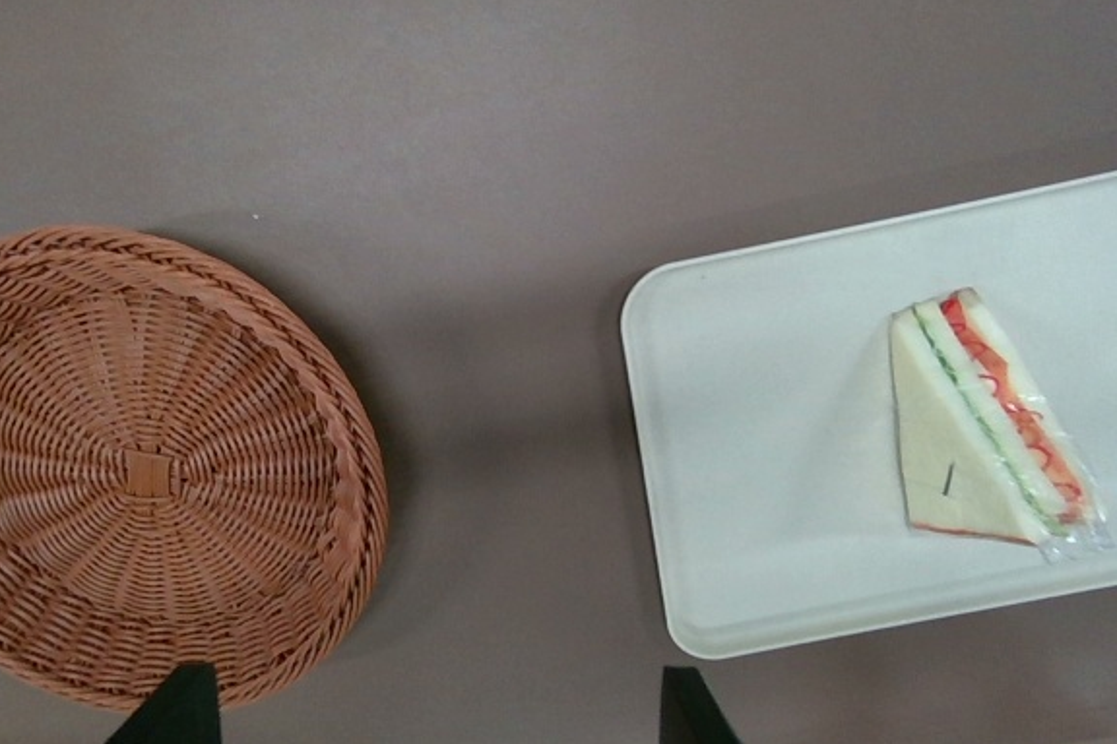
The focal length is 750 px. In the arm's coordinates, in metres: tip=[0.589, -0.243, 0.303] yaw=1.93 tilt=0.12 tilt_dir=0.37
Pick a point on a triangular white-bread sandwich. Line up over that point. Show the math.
Triangular white-bread sandwich: pixel (989, 464)
Spot straight below the gripper: (477, 380)
Offset right in the image: about 0.267 m
Offset up in the image: about -0.031 m
Image right, in the arm's axes = (cos(yaw), sin(yaw)) = (cos(1.93), sin(1.93)) = (-0.352, 0.936)
Image up, in the arm's axes = (-sin(yaw), cos(yaw)) = (-0.936, -0.352)
Move = offset right * image right + offset up * image up = 0.267 * (-0.352, 0.936) + (-0.031) * (-0.936, -0.352) = (-0.065, 0.261) m
New position = tip + move = (0.589, -0.243) + (-0.065, 0.261) = (0.524, 0.018) m
Distance to move = sqrt((-0.065)^2 + 0.261^2) = 0.269 m
Lined up already (within 0.02 m)? 0.269 >= 0.02, so no
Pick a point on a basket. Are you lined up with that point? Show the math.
Basket: pixel (132, 479)
Spot straight below the gripper: (477, 380)
Offset right in the image: about -0.208 m
Offset up in the image: about -0.054 m
Image right, in the arm's axes = (cos(yaw), sin(yaw)) = (cos(1.93), sin(1.93)) = (-0.352, 0.936)
Image up, in the arm's axes = (-sin(yaw), cos(yaw)) = (-0.936, -0.352)
Move = offset right * image right + offset up * image up = -0.208 * (-0.352, 0.936) + (-0.054) * (-0.936, -0.352) = (0.124, -0.176) m
New position = tip + move = (0.589, -0.243) + (0.124, -0.176) = (0.713, -0.419) m
Distance to move = sqrt(0.124^2 + (-0.176)^2) = 0.215 m
Lined up (within 0.02 m)? 0.215 >= 0.02, so no
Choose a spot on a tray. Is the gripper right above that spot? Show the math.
Tray: pixel (757, 347)
Spot straight below the gripper: (477, 380)
Offset right in the image: about 0.167 m
Offset up in the image: about 0.018 m
Image right, in the arm's axes = (cos(yaw), sin(yaw)) = (cos(1.93), sin(1.93)) = (-0.352, 0.936)
Image up, in the arm's axes = (-sin(yaw), cos(yaw)) = (-0.936, -0.352)
Move = offset right * image right + offset up * image up = 0.167 * (-0.352, 0.936) + 0.018 * (-0.936, -0.352) = (-0.076, 0.150) m
New position = tip + move = (0.589, -0.243) + (-0.076, 0.150) = (0.513, -0.093) m
Distance to move = sqrt((-0.076)^2 + 0.150^2) = 0.168 m
Lined up (within 0.02 m)? 0.168 >= 0.02, so no
